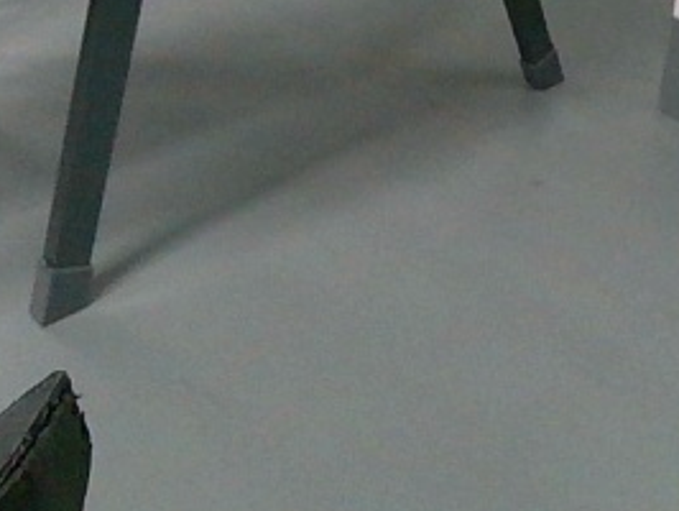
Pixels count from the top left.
Work out which of the spot at 90,264 and the spot at 675,49 is closer to the camera. Use a full sentence.
Answer: For the spot at 90,264 versus the spot at 675,49, closer to the camera is the spot at 90,264.
Which object has the greater depth, the spot at 95,330 or the spot at 14,443? Use a full sentence.
Answer: In this photo, of the spot at 95,330 and the spot at 14,443, the more distant one is the spot at 95,330.
What is the Euclidean distance between the spot at 134,287 and the spot at 14,443? Use a full sentence.
Answer: Measured point to point, the spot at 134,287 and the spot at 14,443 are 92.2cm apart.
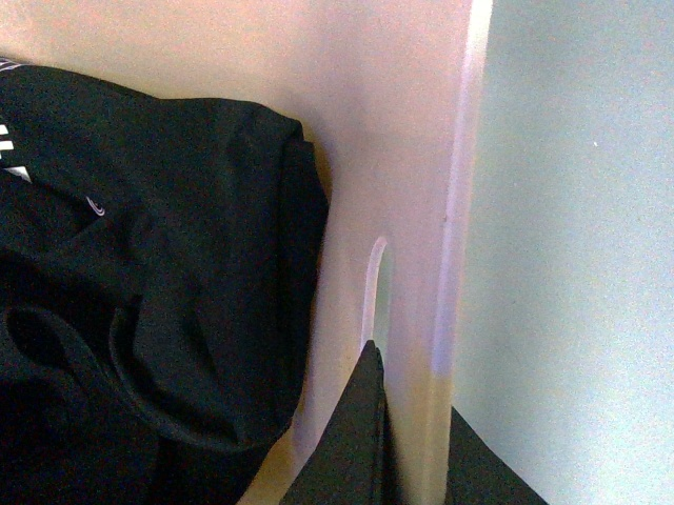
Work out which of the spot at 35,419 and the spot at 508,323 is closer to the camera. Use a full sentence.
Answer: For the spot at 35,419 versus the spot at 508,323, closer to the camera is the spot at 35,419.
Which object has the greater depth, the spot at 27,192 or the spot at 476,450? Use a full sentence.
Answer: In this photo, of the spot at 27,192 and the spot at 476,450, the more distant one is the spot at 27,192.
What is the Euclidean distance between the spot at 27,192 and the spot at 195,328? Use a full sentence.
Answer: Measured point to point, the spot at 27,192 and the spot at 195,328 are 11.9cm apart.
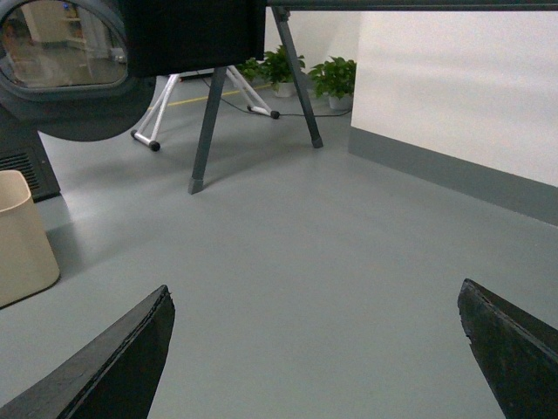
Work out which of the spot at 508,388 and the spot at 49,261 is closer to the camera. Use a full sentence.
Answer: For the spot at 508,388 versus the spot at 49,261, closer to the camera is the spot at 508,388.
Which object has the greater depth, the spot at 158,321 or the spot at 50,378? Use a full sentence.
Answer: In this photo, of the spot at 158,321 and the spot at 50,378, the more distant one is the spot at 158,321.
What is the Euclidean distance between the spot at 62,388 and the spot at 511,323? Use a full sentence.
Answer: Measured point to point, the spot at 62,388 and the spot at 511,323 are 9.4cm apart.
